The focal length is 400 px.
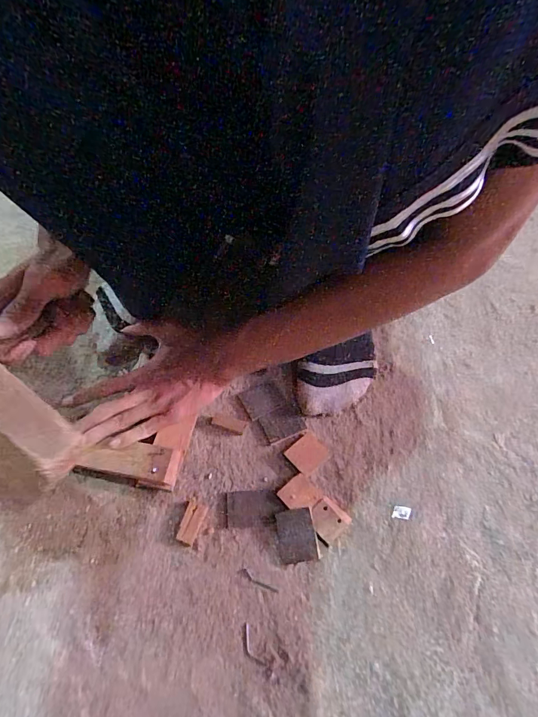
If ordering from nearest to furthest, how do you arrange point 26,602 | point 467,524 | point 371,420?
point 26,602
point 467,524
point 371,420

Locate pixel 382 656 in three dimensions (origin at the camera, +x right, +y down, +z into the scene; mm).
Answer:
(97, 254, 342)

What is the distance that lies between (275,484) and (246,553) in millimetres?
72

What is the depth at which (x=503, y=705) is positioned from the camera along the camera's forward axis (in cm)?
32.4

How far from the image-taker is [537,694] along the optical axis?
0.33 metres

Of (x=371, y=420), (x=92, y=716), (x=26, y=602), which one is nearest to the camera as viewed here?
(x=92, y=716)

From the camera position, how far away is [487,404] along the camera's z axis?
1.598 feet

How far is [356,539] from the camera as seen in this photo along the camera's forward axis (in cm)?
39.4

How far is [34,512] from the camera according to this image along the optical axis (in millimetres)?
392

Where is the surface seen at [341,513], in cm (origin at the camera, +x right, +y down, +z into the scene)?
(7.3, 15.7, 40.5)

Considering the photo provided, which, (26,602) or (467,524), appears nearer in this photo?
(26,602)

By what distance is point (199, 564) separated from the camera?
380 millimetres

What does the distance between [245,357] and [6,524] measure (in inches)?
11.13

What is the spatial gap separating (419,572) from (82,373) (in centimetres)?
43.1

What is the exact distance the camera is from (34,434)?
265 millimetres

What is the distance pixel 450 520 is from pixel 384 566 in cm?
8.8

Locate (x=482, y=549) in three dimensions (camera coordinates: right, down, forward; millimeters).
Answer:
(211, 189, 396)

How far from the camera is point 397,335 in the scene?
0.54m

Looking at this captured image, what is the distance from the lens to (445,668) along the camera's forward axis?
33.8cm

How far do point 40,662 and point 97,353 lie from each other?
30.9 cm

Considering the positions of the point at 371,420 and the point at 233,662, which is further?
the point at 371,420

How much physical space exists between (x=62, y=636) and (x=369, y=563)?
0.28 meters
